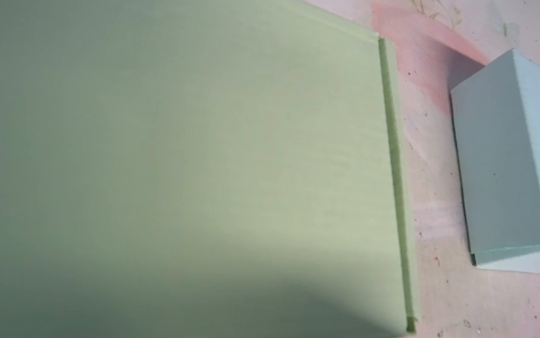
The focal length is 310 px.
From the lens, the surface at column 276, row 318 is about 8 cm away.
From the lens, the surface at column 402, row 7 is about 21 cm away.
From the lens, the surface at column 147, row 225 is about 7 cm away.
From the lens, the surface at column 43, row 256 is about 6 cm away.
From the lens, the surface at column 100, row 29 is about 9 cm away.
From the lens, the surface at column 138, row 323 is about 7 cm away.
